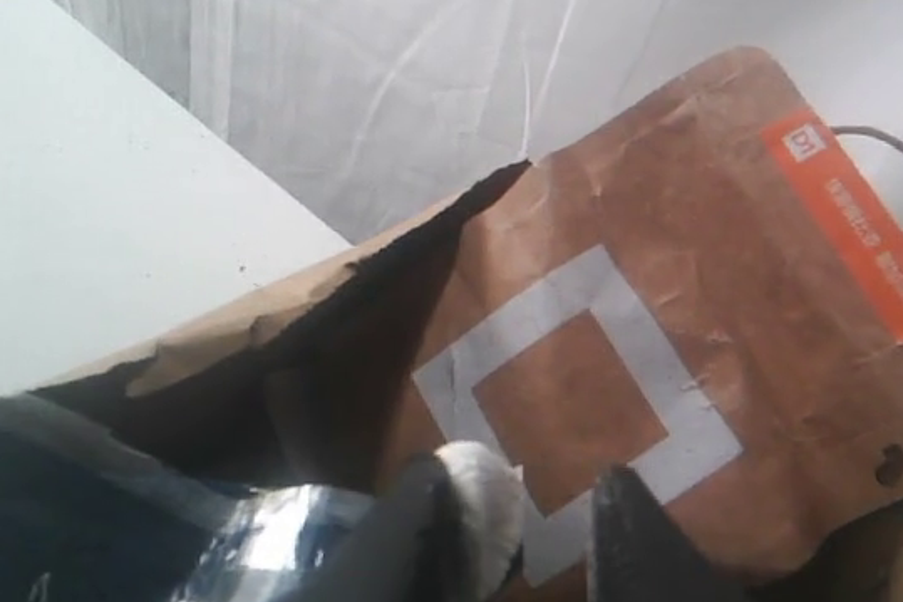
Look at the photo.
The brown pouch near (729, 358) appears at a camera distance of 21 cm.
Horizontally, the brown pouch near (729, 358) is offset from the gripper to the right.
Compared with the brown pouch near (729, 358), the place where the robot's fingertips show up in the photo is lower.
